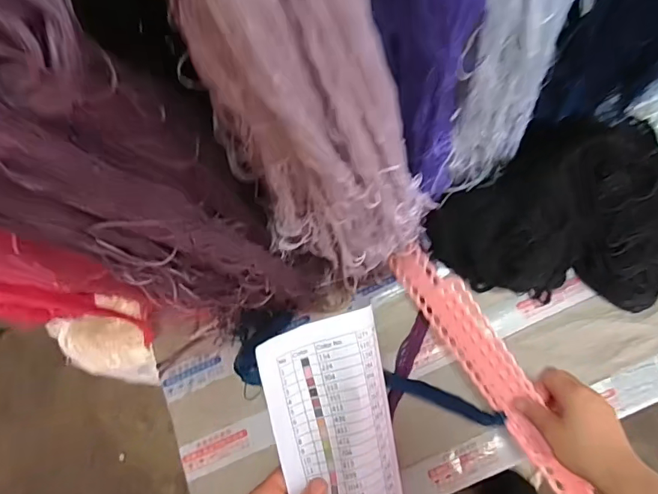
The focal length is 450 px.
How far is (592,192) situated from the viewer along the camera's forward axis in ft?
1.741

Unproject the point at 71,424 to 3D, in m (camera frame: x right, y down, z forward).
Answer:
(-0.634, 0.440, 1.229)

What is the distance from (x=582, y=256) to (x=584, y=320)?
8.5cm

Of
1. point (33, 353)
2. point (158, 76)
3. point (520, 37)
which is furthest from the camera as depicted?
point (33, 353)

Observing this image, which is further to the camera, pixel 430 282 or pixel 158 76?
pixel 430 282

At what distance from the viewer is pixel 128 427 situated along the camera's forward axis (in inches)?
47.42

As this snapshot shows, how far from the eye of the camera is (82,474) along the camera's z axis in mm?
1192

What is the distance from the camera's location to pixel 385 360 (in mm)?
602

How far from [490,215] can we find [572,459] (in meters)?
0.284

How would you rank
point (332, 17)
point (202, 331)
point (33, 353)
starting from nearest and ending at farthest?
point (332, 17), point (202, 331), point (33, 353)

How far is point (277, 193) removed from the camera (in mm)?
305

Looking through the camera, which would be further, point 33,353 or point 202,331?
point 33,353

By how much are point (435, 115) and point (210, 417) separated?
1.617ft

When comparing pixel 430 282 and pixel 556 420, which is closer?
pixel 556 420

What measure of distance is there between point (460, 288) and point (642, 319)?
256 millimetres

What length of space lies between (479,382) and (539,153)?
0.286 m

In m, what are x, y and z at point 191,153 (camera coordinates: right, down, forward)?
(-0.076, -0.053, 0.263)

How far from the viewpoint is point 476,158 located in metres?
0.583

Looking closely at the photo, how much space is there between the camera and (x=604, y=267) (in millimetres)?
547

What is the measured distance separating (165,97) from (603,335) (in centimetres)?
57.0

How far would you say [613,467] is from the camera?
0.368 meters

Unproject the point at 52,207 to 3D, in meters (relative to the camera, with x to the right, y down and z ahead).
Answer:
(-0.108, -0.016, 0.190)

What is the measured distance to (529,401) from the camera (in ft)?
1.471
